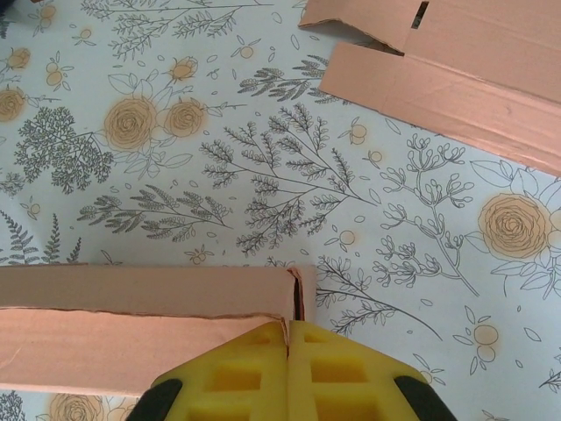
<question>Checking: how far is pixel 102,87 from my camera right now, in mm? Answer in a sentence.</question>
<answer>The camera is 254 millimeters from pixel 102,87.</answer>
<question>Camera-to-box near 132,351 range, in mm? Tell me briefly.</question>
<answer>Somewhere near 105 millimeters.</answer>
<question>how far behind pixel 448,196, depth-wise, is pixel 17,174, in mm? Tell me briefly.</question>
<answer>43 millimeters, approximately.</answer>
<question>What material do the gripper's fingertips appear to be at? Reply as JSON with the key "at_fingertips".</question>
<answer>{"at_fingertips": "cardboard"}</answer>
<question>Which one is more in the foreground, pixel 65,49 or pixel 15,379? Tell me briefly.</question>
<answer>Pixel 15,379.</answer>
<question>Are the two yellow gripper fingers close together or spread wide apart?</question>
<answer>Close together</answer>
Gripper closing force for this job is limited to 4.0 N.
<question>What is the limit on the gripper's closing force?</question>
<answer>4.0 N</answer>
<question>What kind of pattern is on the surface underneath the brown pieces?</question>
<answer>A floral and leaf pattern</answer>
